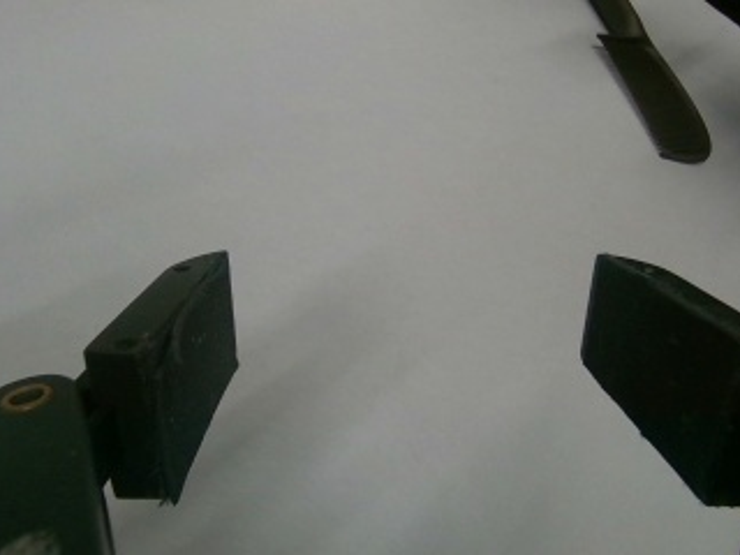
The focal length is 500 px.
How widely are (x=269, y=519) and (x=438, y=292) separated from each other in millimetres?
97

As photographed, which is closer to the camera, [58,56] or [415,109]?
[58,56]

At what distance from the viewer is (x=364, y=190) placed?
0.20m

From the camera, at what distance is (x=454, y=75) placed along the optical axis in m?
0.27

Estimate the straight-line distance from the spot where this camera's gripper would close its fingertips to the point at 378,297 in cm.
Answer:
6.7

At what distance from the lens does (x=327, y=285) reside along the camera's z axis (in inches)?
6.84

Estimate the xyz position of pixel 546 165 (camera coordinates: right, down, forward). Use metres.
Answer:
(0.089, -0.057, 0.256)

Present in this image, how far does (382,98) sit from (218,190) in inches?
3.95

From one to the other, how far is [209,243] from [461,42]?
204 mm

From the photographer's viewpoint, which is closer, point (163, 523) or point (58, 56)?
point (163, 523)

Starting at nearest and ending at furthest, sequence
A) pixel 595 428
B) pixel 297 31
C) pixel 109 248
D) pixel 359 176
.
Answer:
pixel 109 248
pixel 595 428
pixel 359 176
pixel 297 31

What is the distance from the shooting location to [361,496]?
0.465ft

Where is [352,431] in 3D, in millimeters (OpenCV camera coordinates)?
(-5, 46, 150)

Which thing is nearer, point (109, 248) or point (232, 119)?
point (109, 248)

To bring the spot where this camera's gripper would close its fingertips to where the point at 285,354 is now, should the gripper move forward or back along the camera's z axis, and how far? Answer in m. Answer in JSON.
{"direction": "forward", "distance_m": 0.044}

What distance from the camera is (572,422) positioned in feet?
0.59

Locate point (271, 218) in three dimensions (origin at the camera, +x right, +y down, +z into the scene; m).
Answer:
(-0.035, -0.021, 0.180)

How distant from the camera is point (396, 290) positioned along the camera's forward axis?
0.18 metres

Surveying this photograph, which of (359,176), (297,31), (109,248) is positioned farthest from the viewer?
(297,31)

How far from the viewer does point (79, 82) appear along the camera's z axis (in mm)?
181

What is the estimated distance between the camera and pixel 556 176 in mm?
254

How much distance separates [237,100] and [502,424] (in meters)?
0.16

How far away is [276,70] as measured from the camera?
222mm

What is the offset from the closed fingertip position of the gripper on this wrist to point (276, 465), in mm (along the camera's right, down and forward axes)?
(-33, 50, 26)

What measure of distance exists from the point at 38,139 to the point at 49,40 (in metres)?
0.05

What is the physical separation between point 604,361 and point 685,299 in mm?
23

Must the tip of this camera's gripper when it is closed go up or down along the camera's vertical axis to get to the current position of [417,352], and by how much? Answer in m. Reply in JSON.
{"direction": "down", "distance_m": 0.024}
